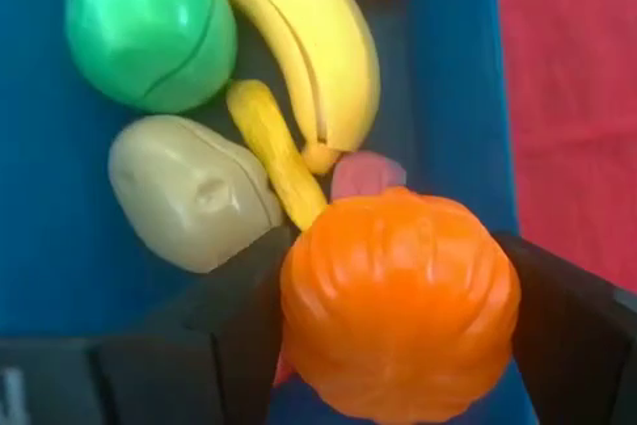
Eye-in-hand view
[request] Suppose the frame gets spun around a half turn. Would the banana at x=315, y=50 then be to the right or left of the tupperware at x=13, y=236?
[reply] left
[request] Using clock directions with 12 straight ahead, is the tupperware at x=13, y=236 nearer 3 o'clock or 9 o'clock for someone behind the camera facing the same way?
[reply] 9 o'clock
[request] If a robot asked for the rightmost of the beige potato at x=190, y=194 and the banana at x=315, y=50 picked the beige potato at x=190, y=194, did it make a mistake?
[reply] yes
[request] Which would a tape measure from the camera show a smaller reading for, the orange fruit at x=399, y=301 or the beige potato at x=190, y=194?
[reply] the orange fruit
